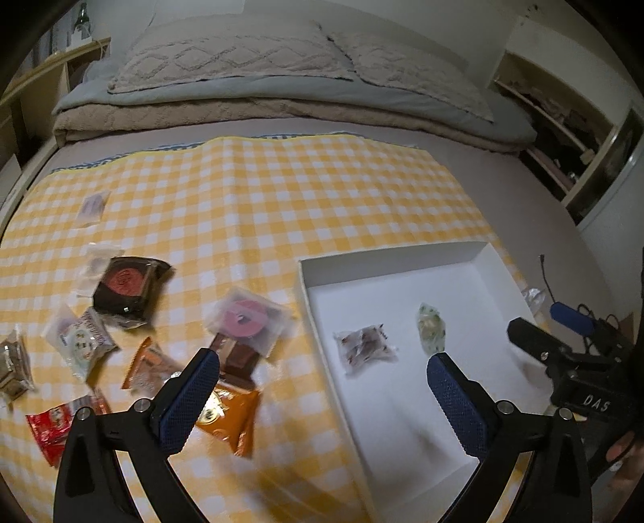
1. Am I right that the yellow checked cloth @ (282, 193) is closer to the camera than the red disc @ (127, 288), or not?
no
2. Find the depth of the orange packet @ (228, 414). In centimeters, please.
That's 17.5 centimeters.
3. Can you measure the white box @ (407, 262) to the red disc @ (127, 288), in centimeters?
31.0 centimeters or so.
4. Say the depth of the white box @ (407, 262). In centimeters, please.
The camera is 28.7 centimeters from the white box @ (407, 262).
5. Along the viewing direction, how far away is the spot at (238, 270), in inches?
I'd estimate 10.0 inches.
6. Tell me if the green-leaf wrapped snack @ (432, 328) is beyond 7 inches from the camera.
yes
